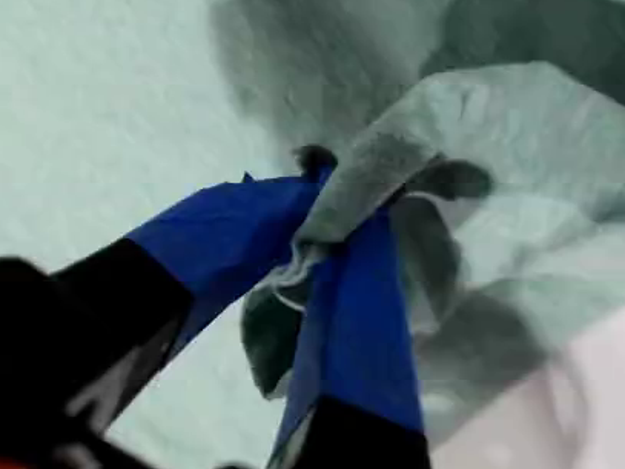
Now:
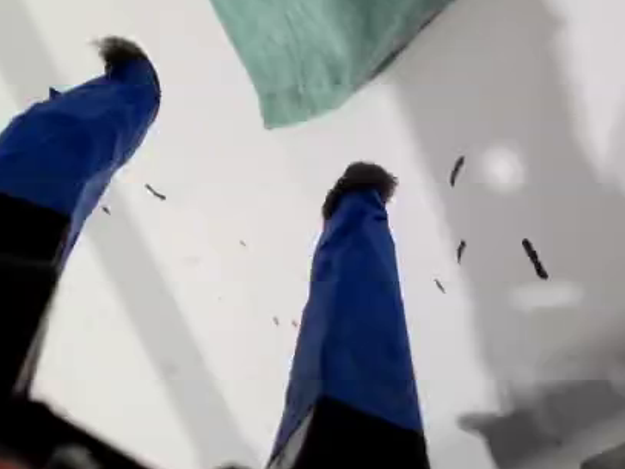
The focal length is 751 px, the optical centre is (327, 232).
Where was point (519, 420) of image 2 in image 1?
out of view
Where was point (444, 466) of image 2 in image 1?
out of view
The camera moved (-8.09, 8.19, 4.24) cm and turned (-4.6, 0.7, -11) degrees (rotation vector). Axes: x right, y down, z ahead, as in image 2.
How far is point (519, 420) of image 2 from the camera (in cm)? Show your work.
Match in image 1: out of view, so can't triangulate
Depth by eye ≈ 27.7 cm
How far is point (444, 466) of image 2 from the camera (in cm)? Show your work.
Match in image 1: out of view, so can't triangulate
Depth by eye ≈ 30.2 cm
